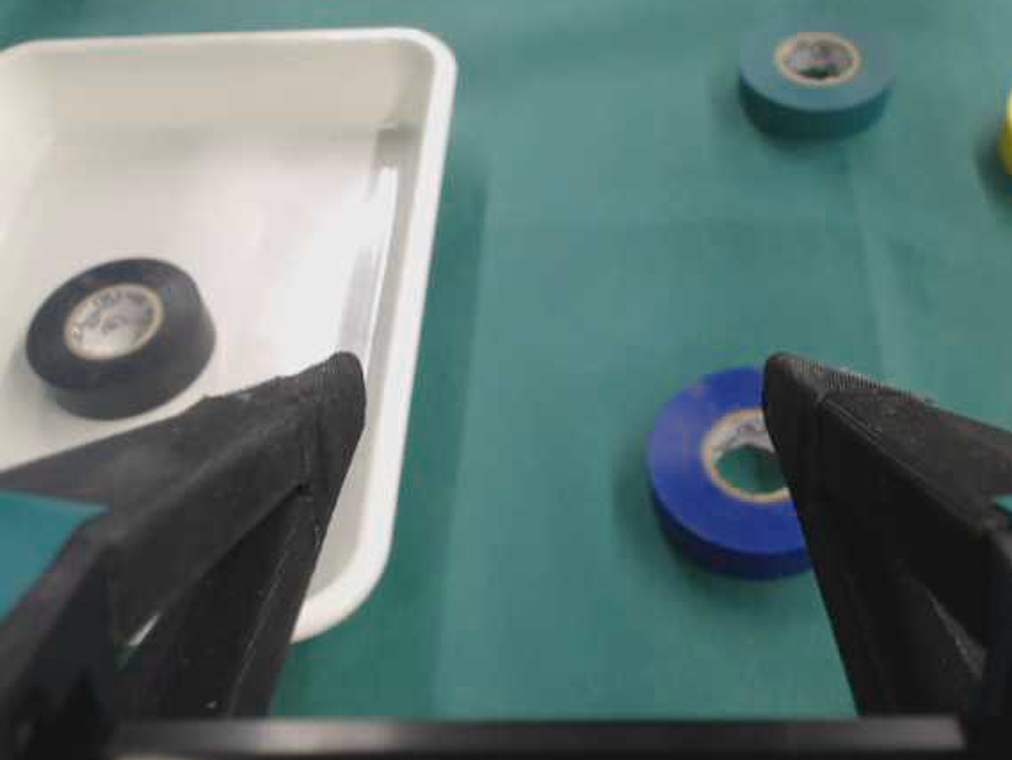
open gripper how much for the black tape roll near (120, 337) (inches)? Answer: about 2.6 inches
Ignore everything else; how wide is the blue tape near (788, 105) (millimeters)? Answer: about 67 millimeters
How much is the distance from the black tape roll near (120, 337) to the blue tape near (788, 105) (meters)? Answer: about 0.299 meters
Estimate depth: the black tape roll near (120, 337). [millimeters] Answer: about 440 millimeters
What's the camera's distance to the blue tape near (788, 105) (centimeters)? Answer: about 50.3 centimeters
